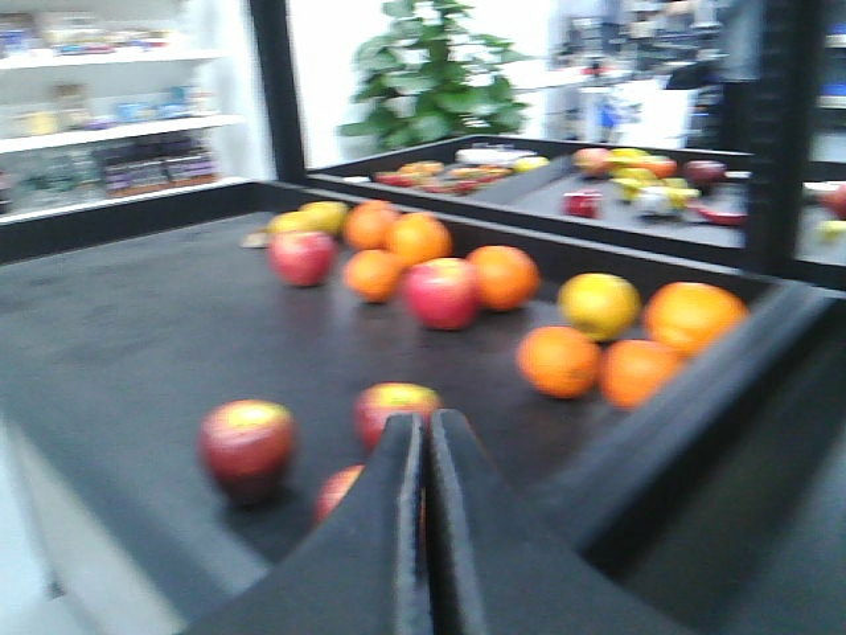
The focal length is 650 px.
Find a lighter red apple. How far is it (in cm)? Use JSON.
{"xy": [247, 435], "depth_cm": 51.0}
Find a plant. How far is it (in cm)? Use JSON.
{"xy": [436, 85], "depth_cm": 282.3}
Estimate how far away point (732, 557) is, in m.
0.478
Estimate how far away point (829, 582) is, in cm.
45.5
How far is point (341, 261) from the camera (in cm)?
116.0
